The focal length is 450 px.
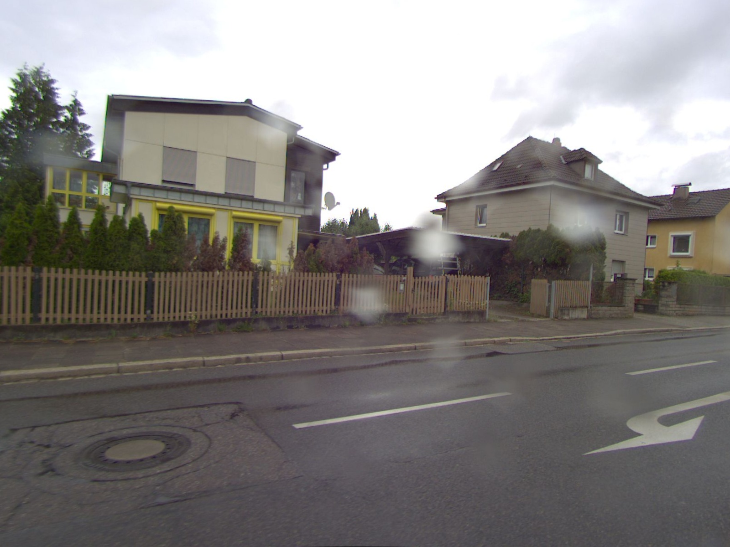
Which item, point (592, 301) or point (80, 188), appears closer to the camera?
point (592, 301)

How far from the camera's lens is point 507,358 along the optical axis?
26.6 ft

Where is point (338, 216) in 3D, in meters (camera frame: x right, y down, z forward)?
(-1.67, -3.47, 28.62)

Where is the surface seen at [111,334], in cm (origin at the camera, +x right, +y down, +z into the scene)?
(-473, 110, 831)

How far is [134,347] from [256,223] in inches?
403

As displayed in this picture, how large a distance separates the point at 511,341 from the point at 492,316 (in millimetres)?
3575

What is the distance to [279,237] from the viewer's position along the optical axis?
58.1 feet

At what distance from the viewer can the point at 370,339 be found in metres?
9.27

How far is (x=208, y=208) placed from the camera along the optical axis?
1605 cm

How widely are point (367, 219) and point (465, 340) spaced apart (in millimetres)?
18696

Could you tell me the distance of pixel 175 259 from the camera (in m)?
9.74

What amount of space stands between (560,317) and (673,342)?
159 inches

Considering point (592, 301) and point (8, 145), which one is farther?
point (8, 145)

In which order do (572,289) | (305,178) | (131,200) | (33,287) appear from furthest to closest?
1. (305,178)
2. (572,289)
3. (131,200)
4. (33,287)

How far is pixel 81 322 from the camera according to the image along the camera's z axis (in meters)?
8.10

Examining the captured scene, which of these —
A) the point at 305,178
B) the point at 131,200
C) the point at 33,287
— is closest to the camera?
the point at 33,287

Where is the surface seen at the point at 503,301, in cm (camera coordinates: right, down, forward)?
(584, 113, 1908)

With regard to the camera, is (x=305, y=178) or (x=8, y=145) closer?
(x=305, y=178)

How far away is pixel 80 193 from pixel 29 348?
2029 centimetres

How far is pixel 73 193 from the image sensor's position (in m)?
23.7

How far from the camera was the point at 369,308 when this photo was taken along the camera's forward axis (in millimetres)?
11404

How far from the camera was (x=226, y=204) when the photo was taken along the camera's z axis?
16.5 meters

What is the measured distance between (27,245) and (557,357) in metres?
10.1
